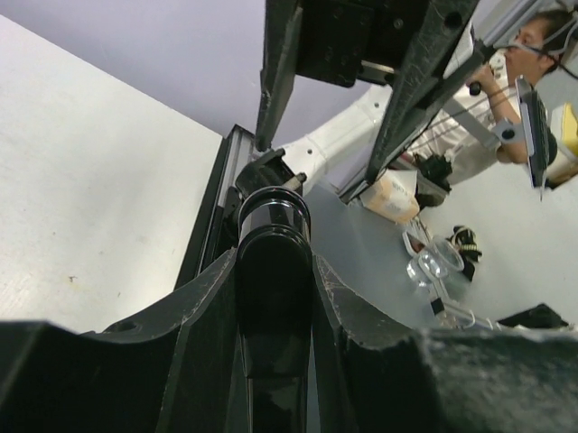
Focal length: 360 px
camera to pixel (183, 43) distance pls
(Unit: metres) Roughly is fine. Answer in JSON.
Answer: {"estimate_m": 0.65}
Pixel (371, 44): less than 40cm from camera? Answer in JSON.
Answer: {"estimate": true}
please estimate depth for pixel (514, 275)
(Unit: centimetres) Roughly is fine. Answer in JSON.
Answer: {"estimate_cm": 216}
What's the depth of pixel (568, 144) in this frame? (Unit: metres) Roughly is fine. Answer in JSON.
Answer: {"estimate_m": 2.17}
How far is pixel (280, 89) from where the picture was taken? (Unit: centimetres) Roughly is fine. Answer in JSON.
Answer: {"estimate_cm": 18}
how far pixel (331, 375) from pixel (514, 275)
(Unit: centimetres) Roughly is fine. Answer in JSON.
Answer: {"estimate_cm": 252}
